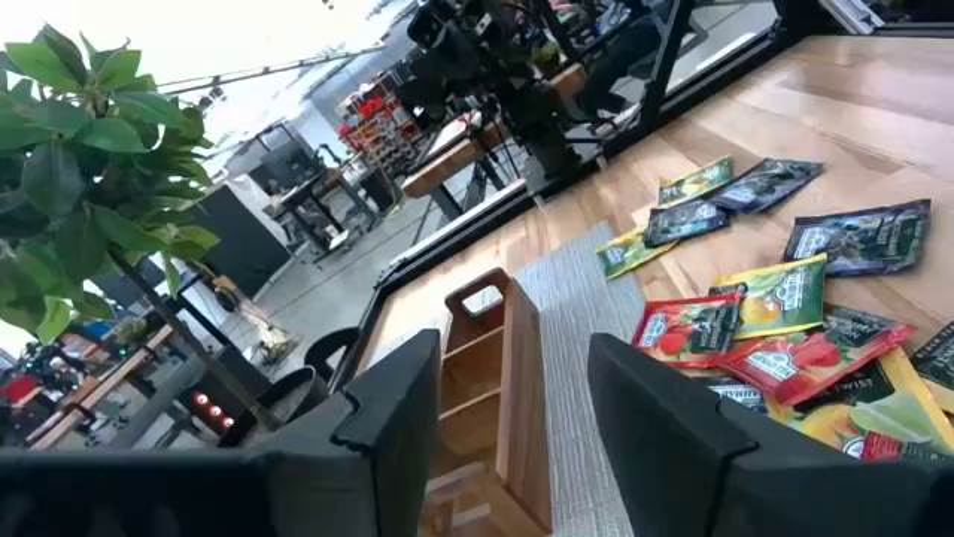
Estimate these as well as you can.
### Give the horizontal offset in the image from the fingertips to the red sachet at (x=687, y=327). Use millimeters. Leave out the unit. Positive means right.
139

### How far should the hand move laterally to line up with the dark sachet at (x=869, y=239) in millimeters? Leave out the unit. Count right as positive.
239

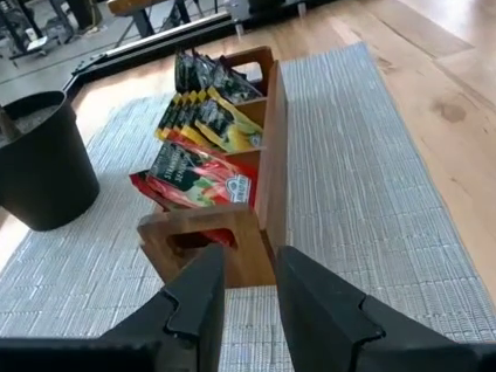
### Give the horizontal offset in the image from the fingertips to the dark pot at (x=34, y=176). Use millimeters. Leave out the unit. Count right as positive.
-177

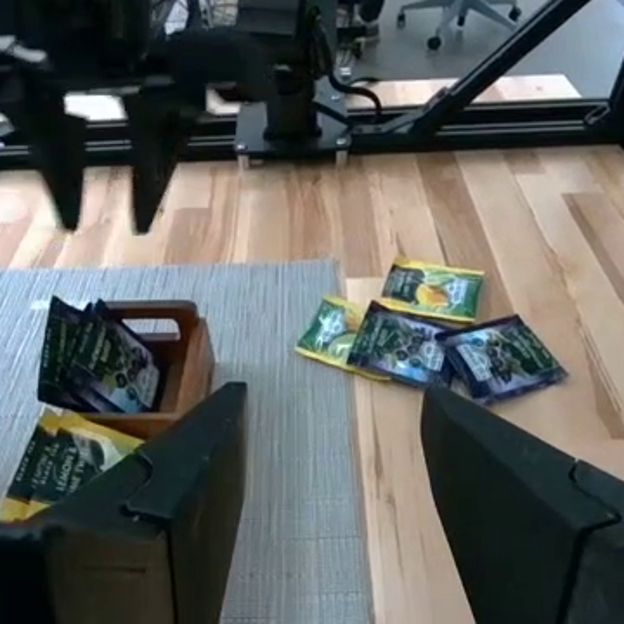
### Give the horizontal offset in the image from the fingertips to the dark sachet at (x=505, y=363). Use millimeters. Leave out the unit. Positive means right.
142

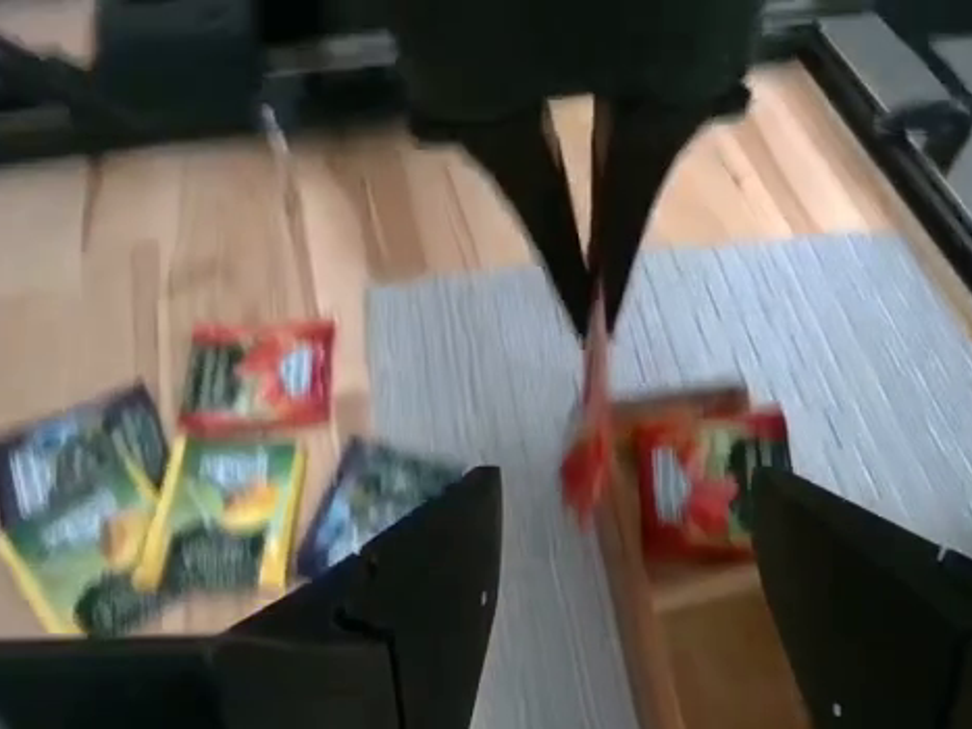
### Give the horizontal offset in the image from the fingertips to the red strawberry sachet at (x=259, y=365). Use millimeters. Leave out the unit. Use signs: + is right.
-186

